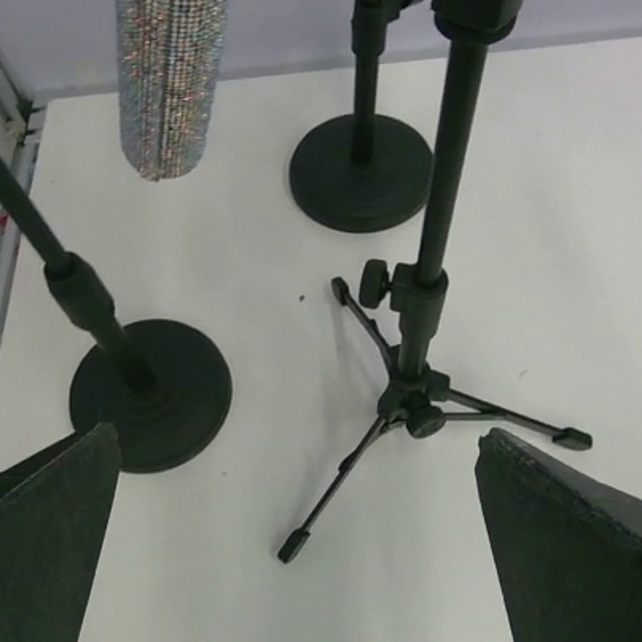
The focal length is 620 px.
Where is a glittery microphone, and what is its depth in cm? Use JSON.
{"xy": [172, 21], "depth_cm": 19.9}
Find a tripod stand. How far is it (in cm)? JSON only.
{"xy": [477, 13], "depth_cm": 14.8}
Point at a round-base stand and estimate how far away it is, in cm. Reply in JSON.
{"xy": [164, 426], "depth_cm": 39.7}
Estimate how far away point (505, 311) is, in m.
0.43
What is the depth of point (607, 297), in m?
0.43
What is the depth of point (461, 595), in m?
0.35
